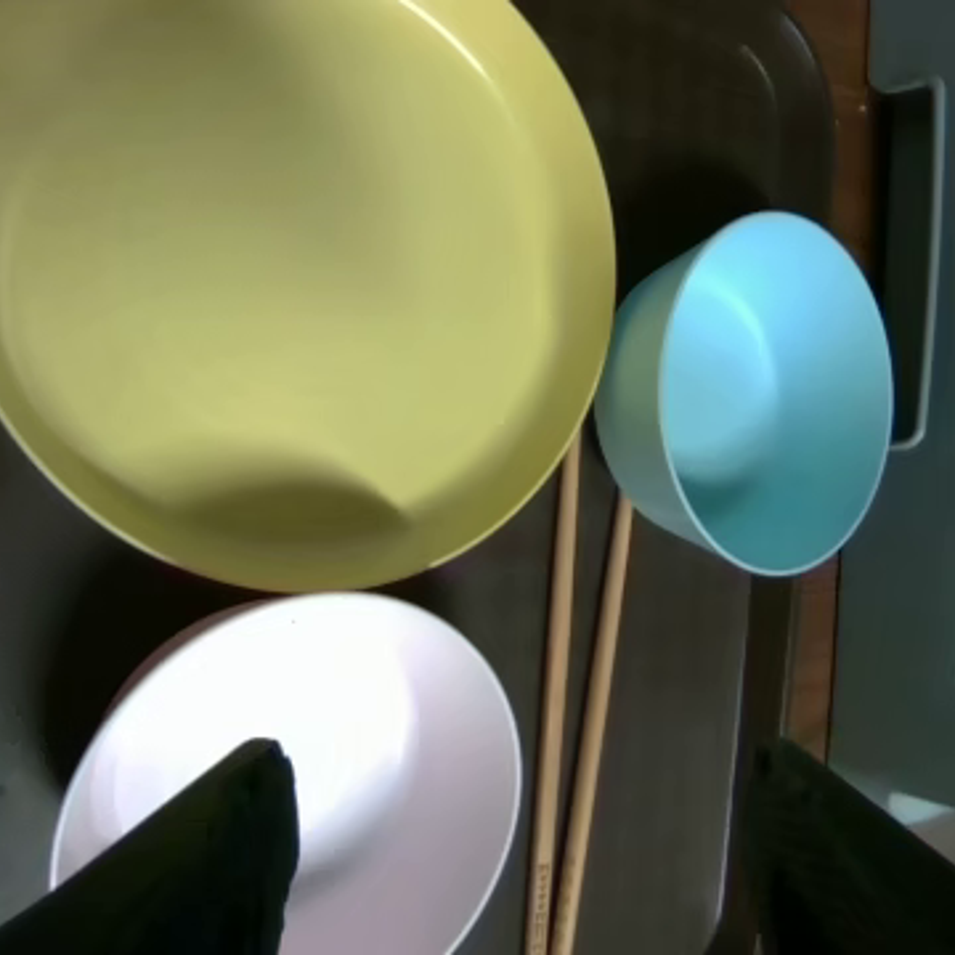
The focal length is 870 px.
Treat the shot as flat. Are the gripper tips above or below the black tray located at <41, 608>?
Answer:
below
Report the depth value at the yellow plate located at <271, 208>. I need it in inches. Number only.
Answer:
9.5
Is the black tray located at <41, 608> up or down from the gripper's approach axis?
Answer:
down
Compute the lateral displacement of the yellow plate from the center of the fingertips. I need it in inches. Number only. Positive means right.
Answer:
-2.6
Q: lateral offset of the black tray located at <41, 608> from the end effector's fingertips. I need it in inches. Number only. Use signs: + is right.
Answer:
-4.7
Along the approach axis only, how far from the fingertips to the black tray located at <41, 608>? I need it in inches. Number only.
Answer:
4.4
